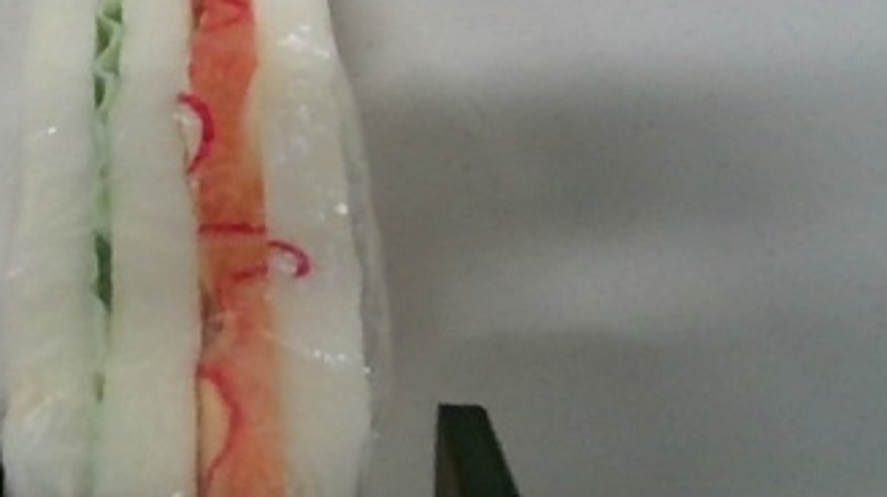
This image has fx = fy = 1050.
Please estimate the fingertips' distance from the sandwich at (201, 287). The gap is 3.1 centimetres.
